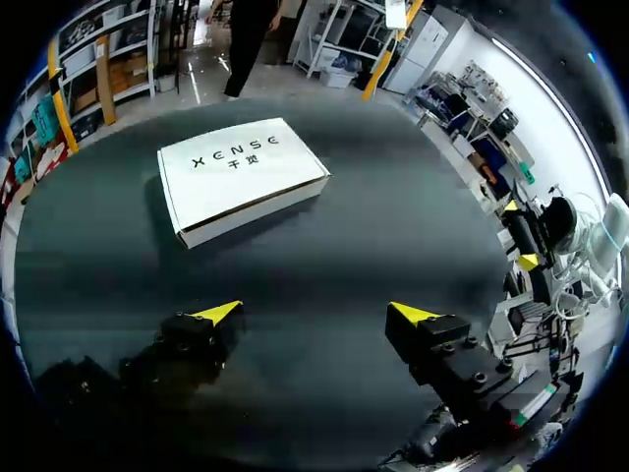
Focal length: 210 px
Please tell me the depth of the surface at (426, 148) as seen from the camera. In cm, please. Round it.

52 centimeters

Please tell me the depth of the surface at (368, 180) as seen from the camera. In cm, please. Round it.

35 centimeters

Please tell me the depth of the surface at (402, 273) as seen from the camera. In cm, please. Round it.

28 centimeters

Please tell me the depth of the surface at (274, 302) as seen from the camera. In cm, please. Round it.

21 centimeters

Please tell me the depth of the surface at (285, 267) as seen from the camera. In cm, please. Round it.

23 centimeters

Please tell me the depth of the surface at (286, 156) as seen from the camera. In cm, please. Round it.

25 centimeters

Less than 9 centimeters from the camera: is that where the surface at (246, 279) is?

no

